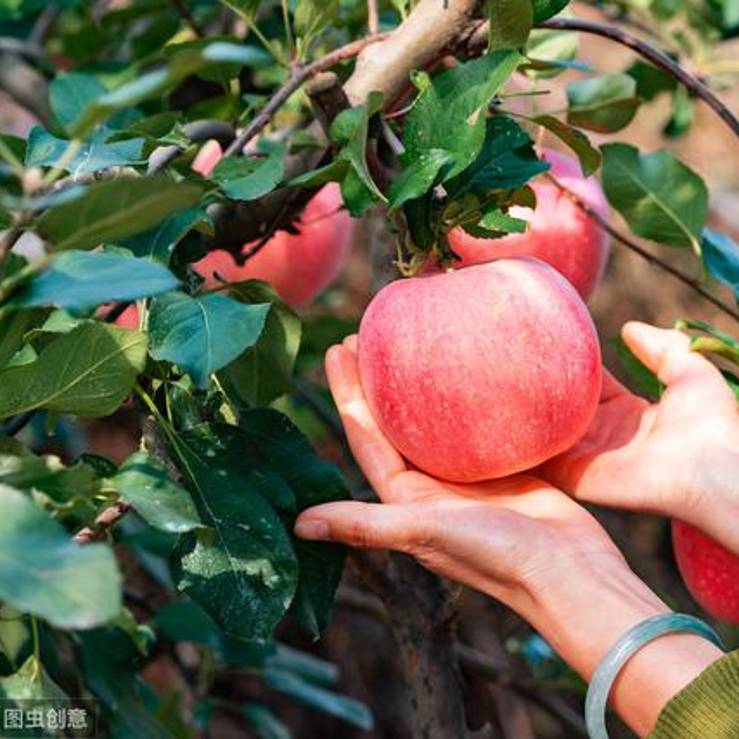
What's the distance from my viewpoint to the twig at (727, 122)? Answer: 77.9 cm
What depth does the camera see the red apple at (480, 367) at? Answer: 69.6 cm
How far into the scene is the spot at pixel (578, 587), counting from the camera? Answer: 71.4 cm
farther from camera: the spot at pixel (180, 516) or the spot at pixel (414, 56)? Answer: the spot at pixel (414, 56)
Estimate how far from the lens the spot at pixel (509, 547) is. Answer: 71.2 cm
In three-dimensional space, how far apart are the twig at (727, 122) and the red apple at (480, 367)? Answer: 15.9 cm
